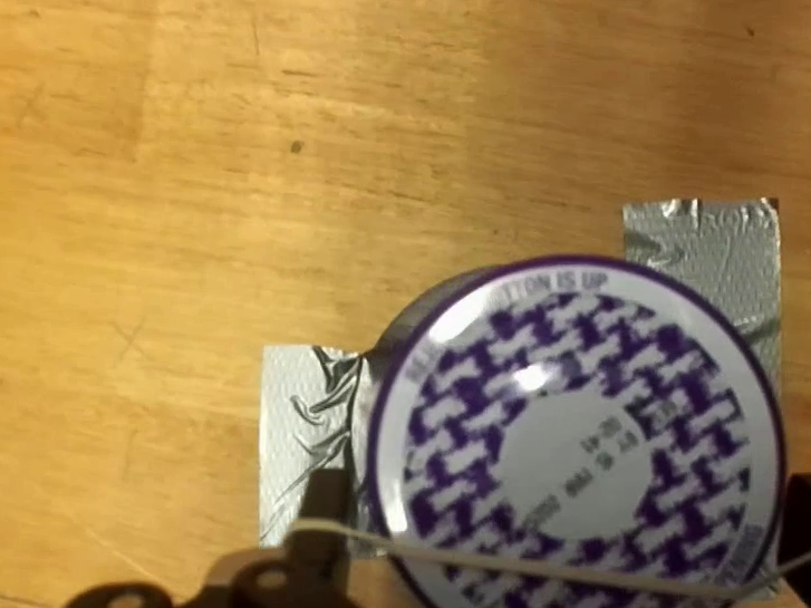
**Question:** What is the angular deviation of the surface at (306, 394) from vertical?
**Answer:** 89 deg

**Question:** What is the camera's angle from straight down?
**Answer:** 7 deg

